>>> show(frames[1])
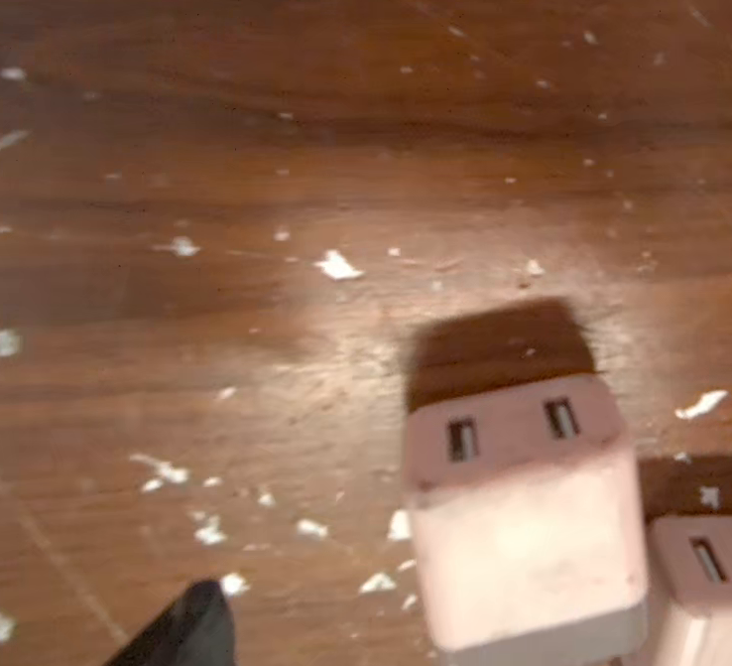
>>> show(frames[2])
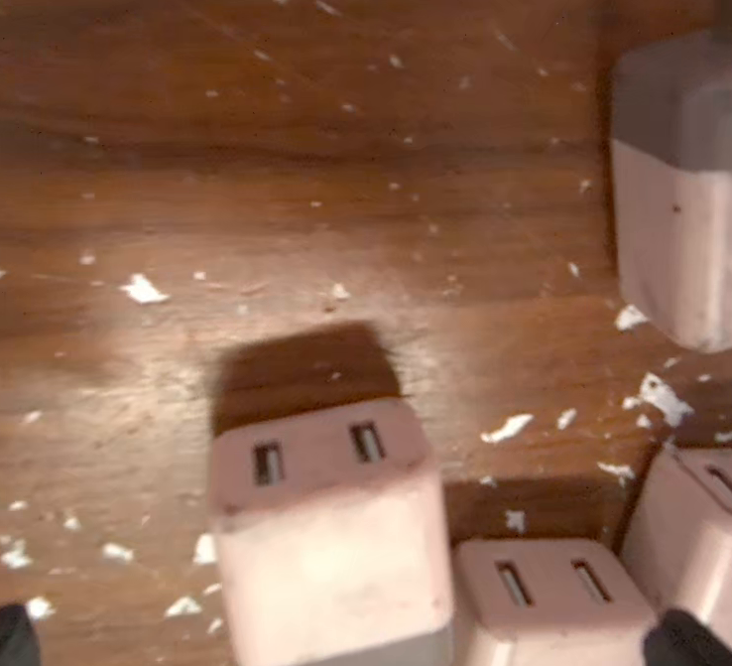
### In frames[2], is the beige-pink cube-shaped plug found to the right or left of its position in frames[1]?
left

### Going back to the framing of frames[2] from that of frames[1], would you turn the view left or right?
right

